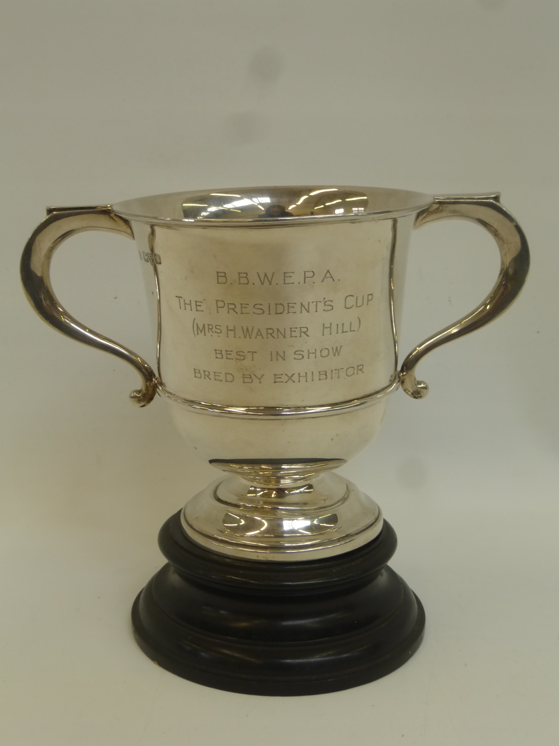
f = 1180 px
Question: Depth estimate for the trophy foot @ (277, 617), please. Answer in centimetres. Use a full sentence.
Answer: In camera coordinates, the trophy foot @ (277, 617) has a depth of 50.4 centimetres.

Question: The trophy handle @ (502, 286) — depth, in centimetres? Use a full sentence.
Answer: The estimated depth of the trophy handle @ (502, 286) from the camera is 51.4 centimetres.

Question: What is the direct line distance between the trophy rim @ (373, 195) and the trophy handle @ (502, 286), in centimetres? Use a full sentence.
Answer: Going straight from the trophy rim @ (373, 195) to the trophy handle @ (502, 286) covers 8.1 centimetres.

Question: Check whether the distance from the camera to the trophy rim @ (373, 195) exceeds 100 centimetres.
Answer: no

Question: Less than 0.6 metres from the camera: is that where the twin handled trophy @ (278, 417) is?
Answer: yes

